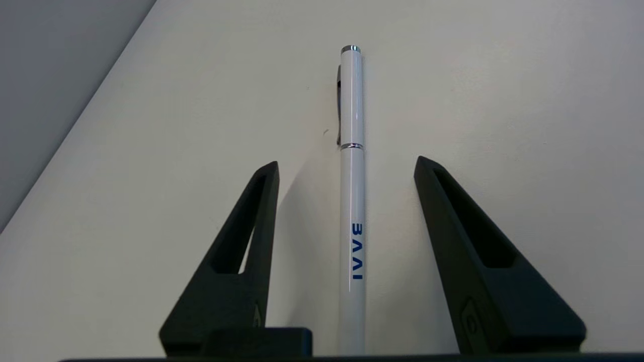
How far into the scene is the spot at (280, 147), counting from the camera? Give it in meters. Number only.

0.140

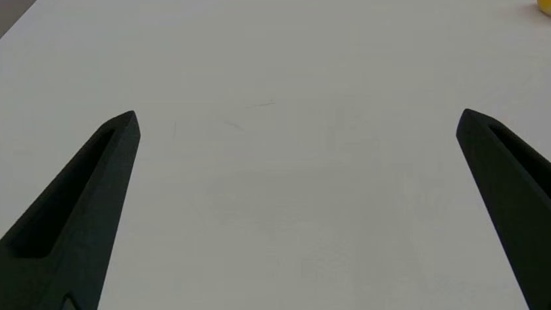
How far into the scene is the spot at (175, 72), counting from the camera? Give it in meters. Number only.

0.378

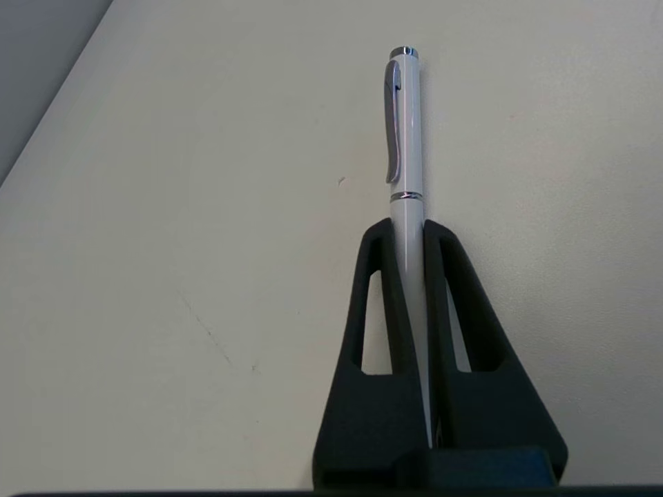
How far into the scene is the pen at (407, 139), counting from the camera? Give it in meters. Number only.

0.134

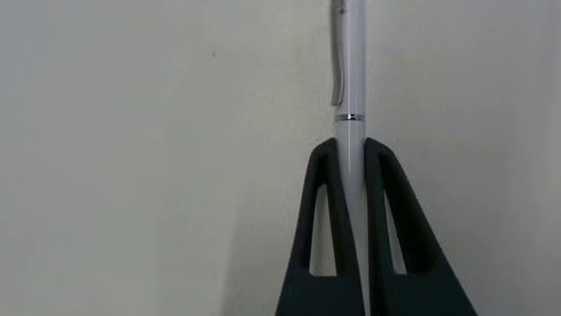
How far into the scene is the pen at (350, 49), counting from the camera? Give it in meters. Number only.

0.124

